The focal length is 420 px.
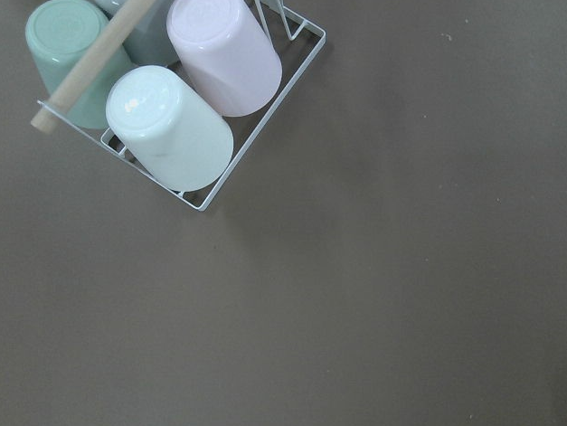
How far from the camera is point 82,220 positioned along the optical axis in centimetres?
43.6

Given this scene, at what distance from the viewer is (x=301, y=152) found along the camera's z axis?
1.410 ft

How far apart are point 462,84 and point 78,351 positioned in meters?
0.469

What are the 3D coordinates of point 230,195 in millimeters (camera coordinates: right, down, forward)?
(-54, -17, 428)

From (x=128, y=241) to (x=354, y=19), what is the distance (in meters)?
0.332

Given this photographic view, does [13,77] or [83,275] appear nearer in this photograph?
[83,275]

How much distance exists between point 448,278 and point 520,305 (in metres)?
0.068

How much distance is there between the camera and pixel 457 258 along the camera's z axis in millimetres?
401

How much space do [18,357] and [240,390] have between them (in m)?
0.227

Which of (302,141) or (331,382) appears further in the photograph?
(302,141)

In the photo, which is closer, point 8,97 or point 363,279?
point 363,279

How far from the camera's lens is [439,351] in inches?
15.31

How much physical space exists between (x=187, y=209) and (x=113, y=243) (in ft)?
0.274

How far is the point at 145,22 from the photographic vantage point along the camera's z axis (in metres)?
0.317

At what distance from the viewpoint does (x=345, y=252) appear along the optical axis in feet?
1.345

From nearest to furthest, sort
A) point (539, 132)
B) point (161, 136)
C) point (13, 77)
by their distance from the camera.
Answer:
point (161, 136) < point (539, 132) < point (13, 77)

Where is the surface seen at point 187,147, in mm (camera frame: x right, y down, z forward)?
(-68, -46, 299)

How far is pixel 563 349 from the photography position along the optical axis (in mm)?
381

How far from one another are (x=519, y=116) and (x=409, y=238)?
166 mm

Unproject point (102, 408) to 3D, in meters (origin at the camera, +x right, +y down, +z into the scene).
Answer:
(-0.174, 0.189, 0.404)

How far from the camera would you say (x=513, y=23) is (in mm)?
434

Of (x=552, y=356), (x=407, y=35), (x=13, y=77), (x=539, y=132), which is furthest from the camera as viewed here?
(x=13, y=77)

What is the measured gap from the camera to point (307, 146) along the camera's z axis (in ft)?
1.412
